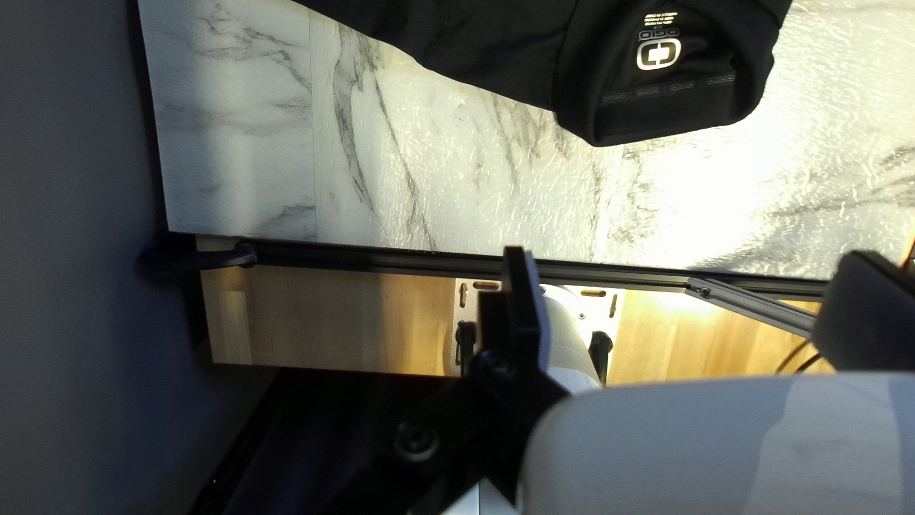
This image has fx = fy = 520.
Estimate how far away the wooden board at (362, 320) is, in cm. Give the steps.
True size: about 28.1 cm
Endpoints: (207, 312), (450, 326)
Size in the image = sqrt((450 - 207)^2 + (326 - 312)^2) = 243 px
Depth = focal length * true size / size in the image = 520 * 28.1 / 243 = 60.1 cm
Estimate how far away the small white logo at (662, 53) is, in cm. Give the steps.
True size: about 3.9 cm
Endpoints: (637, 56), (680, 51)
Size in the image = sqrt((680 - 637)^2 + (56 - 51)^2) = 43 px
Depth = focal length * true size / size in the image = 520 * 3.9 / 43 = 47.2 cm
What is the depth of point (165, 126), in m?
0.508
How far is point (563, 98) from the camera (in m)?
0.481
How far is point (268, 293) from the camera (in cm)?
58.4
